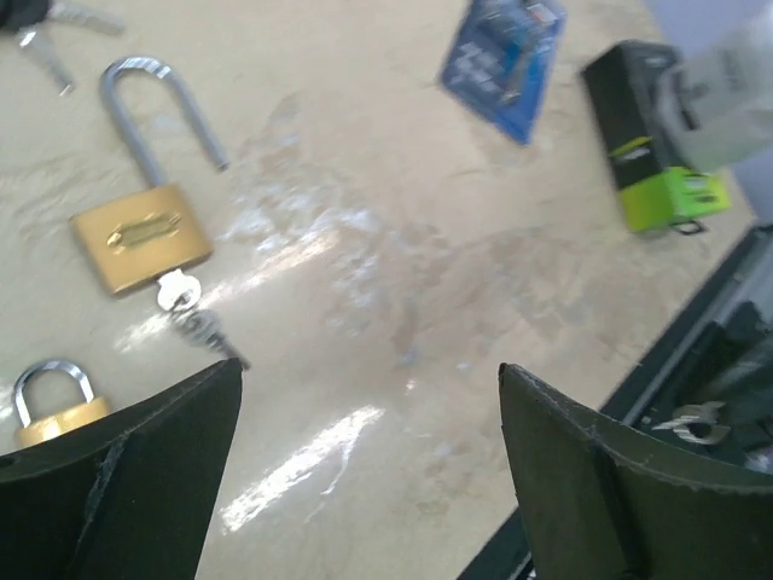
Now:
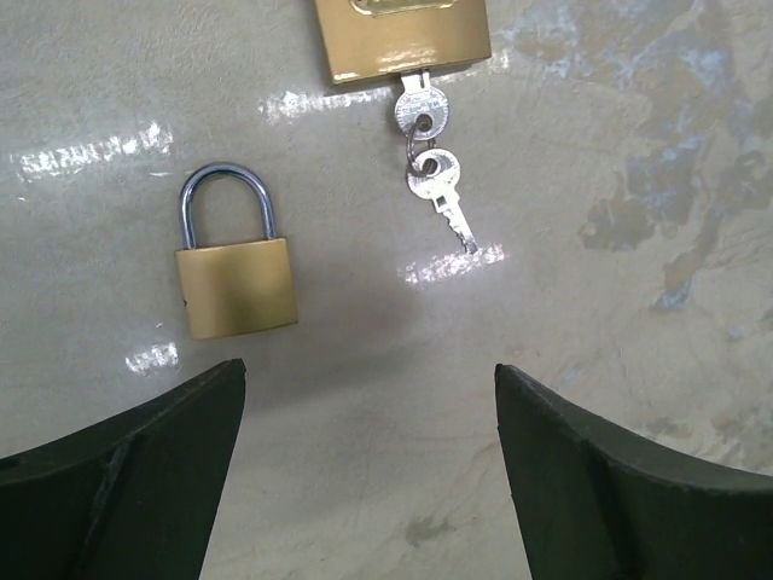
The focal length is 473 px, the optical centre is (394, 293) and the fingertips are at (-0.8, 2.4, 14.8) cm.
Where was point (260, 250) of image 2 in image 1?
[83, 409]
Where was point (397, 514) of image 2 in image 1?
out of view
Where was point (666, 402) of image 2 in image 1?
[440, 431]
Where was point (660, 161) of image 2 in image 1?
[355, 277]
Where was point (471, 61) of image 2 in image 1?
[203, 256]
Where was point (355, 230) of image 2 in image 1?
[156, 377]
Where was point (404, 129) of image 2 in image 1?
[170, 306]
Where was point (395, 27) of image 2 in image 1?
[143, 253]
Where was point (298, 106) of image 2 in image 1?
[94, 313]
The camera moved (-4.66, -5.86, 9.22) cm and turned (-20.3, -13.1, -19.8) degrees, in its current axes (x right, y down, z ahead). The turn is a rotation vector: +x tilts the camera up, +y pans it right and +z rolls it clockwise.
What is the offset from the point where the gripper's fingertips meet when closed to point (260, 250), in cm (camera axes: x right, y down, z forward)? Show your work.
Match in image 1: (83, 409)
Lens distortion: small
Corrected for the turn = (83, 409) rotated by (20.3, 13.1, 19.8) degrees = (225, 155)
Parallax in y = 155 - 250 = -95 px
Pixels from centre = 155 - 293 = -138 px
Depth = (focal length × move down - pixels from centre × move ahead) / parallax = (473 × (-5.86) - (-138) × 9.22) / (-95) = (-2771.78 - (-1272.36)) / (-95) = -1499.42 / (-95) = 15.8 cm
Right of the camera = (x - centre x) × depth / focal length = (260 - 394) × 15.8 / 473 = -4.5 cm
Down from the camera = (y - centre y) × depth / focal length = (250 - 293) × 15.8 / 473 = -1.4 cm
From the fingertips = (right, down, depth) - fingertips = (-4.5, -1.4, 15.8) - (-0.8, 2.4, 14.8) = (-3.7, -3.8, 1.0) cm
Between the fingers? no
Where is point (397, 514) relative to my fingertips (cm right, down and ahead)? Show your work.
Match in image 1: out of view, so can't triangulate
Depth by eye ≈ 21.2 cm
Right of the camera = (x - centre x) × depth / focal length = (397 - 394) × 21.2 / 473 = 0.1 cm
Down from the camera = (y - centre y) × depth / focal length = (514 - 293) × 21.2 / 473 = 9.9 cm
From the fingertips = (right, down, depth) - fingertips = (0.1, 9.9, 21.2) - (-0.8, 2.4, 14.8) = (0.9, 7.5, 6.4) cm
Between the fingers? no
